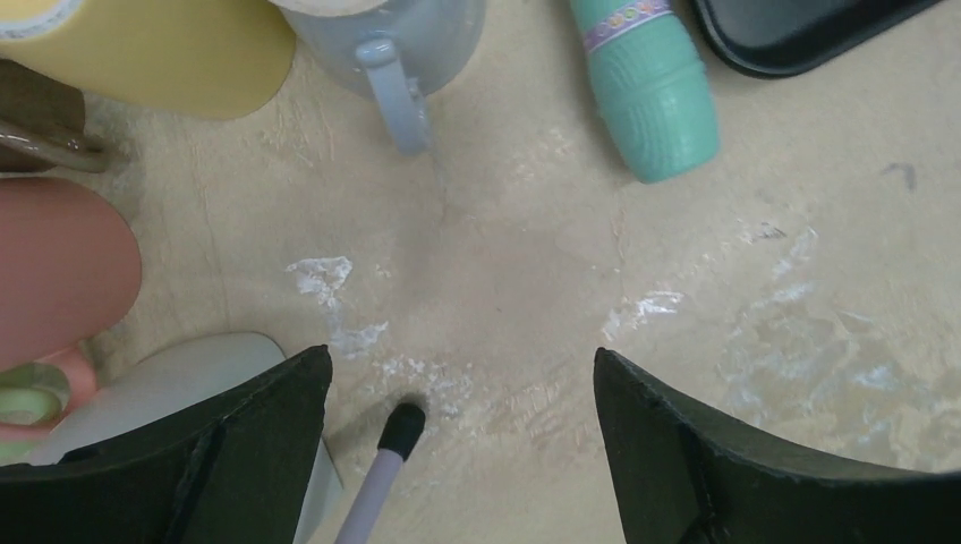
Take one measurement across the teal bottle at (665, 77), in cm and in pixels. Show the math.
True size ≈ 4.3 cm
Edges: (595, 96), (704, 67)
Size in pixels = sqrt((704 - 595)^2 + (96 - 67)^2) = 113 px
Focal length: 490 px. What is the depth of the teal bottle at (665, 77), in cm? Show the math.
Distance = focal length * true size / size in pixels = 490 * 4.3 / 113 = 18.6 cm
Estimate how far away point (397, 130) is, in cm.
19.1
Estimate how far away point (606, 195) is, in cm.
24.1
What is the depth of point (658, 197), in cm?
24.2
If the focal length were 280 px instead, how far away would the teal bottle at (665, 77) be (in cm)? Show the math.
Distance = focal length * true size / size in pixels = 280 * 4.3 / 113 = 10.7 cm
